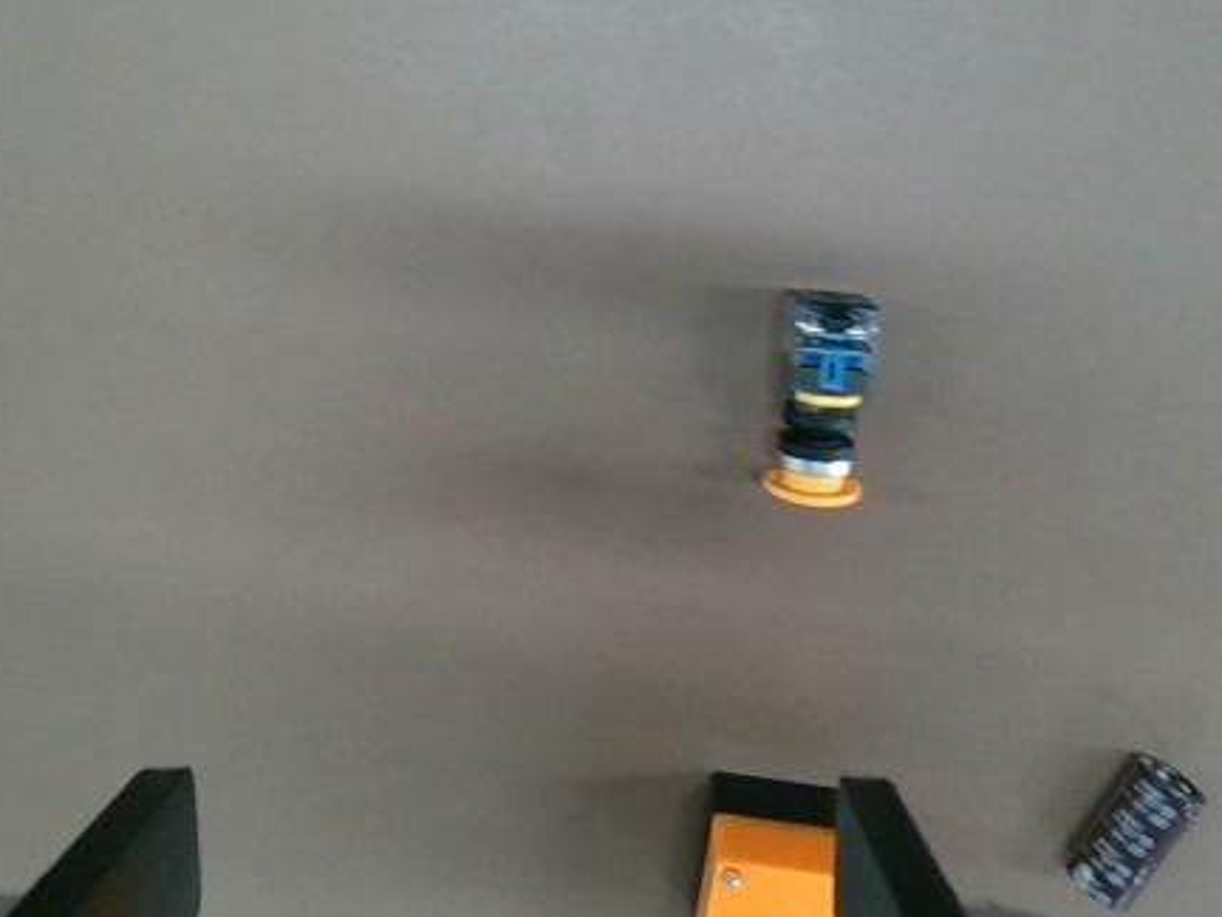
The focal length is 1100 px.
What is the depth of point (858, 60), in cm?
41.1
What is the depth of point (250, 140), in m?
0.434
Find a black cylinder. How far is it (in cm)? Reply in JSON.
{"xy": [1132, 827], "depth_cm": 46.3}
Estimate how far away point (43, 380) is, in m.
0.467
